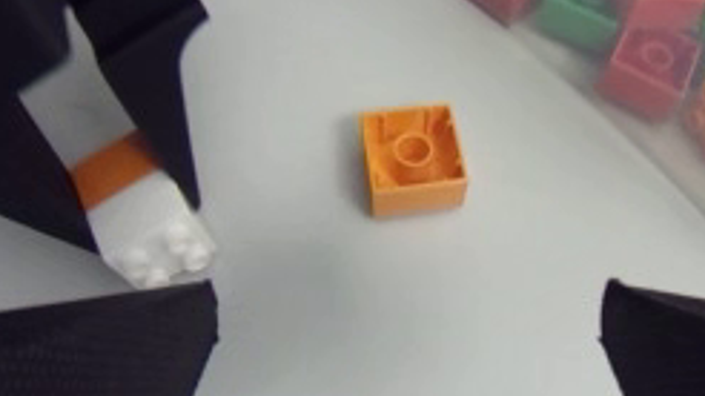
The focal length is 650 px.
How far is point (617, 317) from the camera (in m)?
0.098
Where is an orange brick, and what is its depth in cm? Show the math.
Pixel: (408, 136)
Opposite edges: (368, 166), (459, 154)
Apparent size = √((459 - 368)² + (166 - 154)²) = 92 px
Actual size ≈ 3.1 cm
Depth = focal length · actual size / apparent size = 650 · 3.1 / 92 = 21.9 cm
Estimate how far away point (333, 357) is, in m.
0.198
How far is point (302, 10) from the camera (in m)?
0.280
